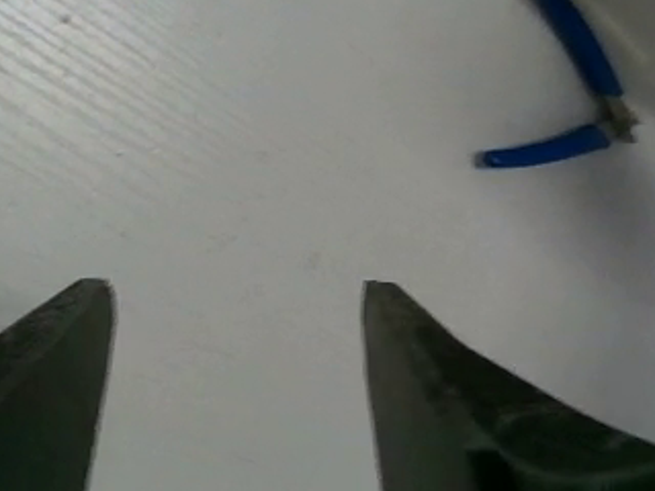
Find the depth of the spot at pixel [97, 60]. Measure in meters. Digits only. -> 0.253
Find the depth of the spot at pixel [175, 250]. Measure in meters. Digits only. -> 0.283
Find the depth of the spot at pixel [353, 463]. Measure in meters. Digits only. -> 0.354
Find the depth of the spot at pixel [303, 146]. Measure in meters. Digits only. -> 0.309
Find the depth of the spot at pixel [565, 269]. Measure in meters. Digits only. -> 0.423
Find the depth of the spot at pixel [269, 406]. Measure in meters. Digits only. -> 0.321
